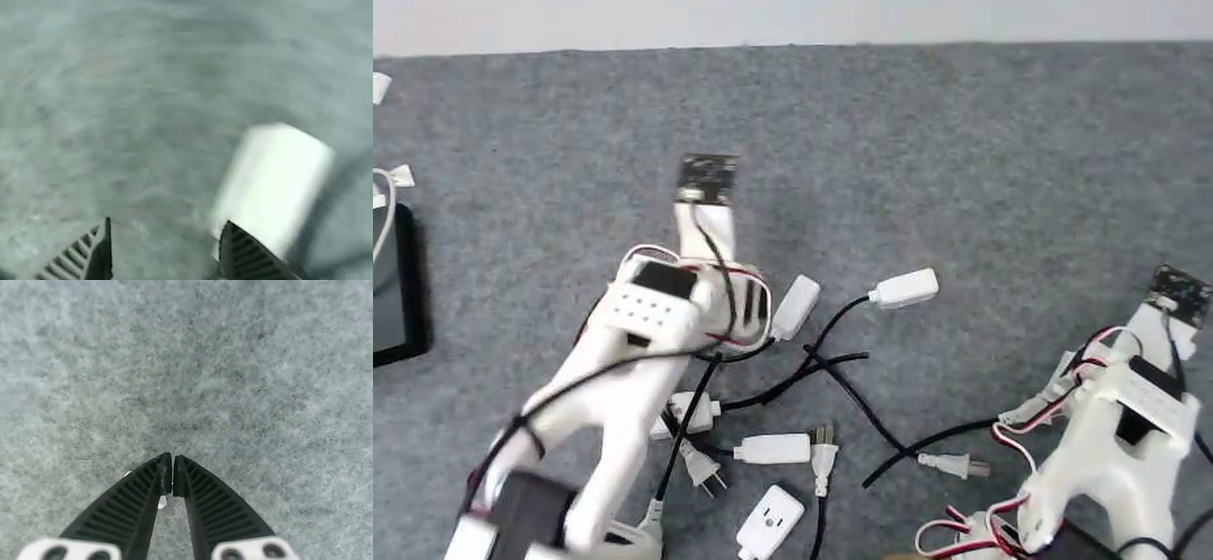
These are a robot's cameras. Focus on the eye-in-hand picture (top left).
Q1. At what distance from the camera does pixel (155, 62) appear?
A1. Looks like 145 mm.

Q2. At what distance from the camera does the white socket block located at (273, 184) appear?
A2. Looks like 152 mm.

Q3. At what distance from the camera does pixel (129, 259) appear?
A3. Looks like 144 mm.

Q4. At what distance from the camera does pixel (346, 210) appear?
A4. Looks like 163 mm.

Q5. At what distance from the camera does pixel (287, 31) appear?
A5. Looks like 147 mm.

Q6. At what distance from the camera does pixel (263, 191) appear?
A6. Looks like 152 mm.

